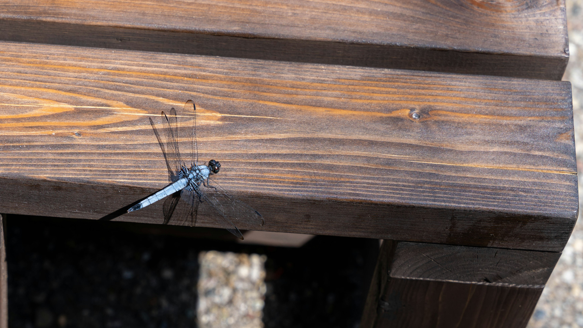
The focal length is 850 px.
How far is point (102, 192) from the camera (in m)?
0.412
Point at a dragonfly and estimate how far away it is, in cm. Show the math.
Location: (193, 179)
Edge pixels: (161, 113), (241, 239)
Size in pixels = √((241 − 161)² + (239 − 113)²) = 149 px
Physical size ≈ 7.3 cm
Distance from the camera = focal length × physical size / size in pixels = 850 × 7.3 / 149 = 41.6 cm
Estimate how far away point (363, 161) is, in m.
0.417
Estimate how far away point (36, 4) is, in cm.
45.5
